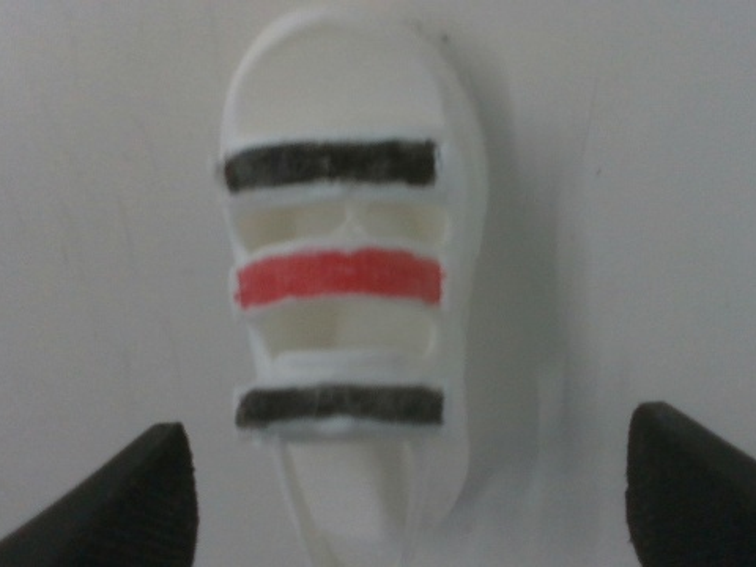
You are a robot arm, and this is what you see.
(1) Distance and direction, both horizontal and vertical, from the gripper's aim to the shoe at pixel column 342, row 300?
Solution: left 14 millimetres; up 21 millimetres
